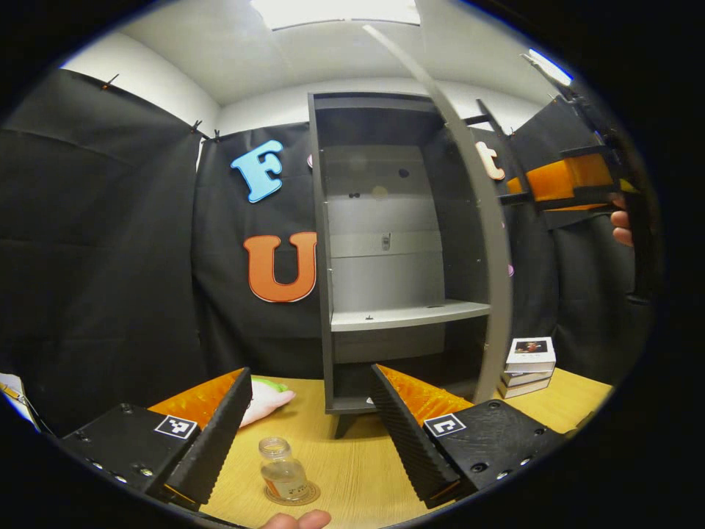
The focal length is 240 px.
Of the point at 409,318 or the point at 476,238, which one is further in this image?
the point at 476,238

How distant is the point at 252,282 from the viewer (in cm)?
81.6

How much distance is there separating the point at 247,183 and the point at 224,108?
4.560 ft

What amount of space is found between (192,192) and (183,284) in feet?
1.480

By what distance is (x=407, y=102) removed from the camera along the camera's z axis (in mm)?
451

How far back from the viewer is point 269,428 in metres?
0.418

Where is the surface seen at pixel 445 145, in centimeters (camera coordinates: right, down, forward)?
(26.2, -35.4, 52.2)

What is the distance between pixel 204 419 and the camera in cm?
6.5

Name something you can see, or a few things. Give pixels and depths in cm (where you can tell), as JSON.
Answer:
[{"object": "coaster", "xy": [311, 493]}, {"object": "cabinet door", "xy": [498, 264], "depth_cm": 39.5}, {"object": "wooden table", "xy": [355, 463]}, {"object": "cabinet shelf", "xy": [408, 316], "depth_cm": 42.0}]

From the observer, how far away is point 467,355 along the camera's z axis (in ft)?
1.605

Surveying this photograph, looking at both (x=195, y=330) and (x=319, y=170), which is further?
(x=195, y=330)

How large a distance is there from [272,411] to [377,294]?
467mm

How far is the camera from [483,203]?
1.348ft

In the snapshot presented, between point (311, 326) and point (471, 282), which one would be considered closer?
point (471, 282)

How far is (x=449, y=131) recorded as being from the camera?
0.451 meters

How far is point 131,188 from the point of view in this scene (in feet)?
1.707

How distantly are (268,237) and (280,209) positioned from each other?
143mm

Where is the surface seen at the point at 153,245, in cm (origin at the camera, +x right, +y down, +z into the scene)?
(-71.2, -8.1, 62.6)
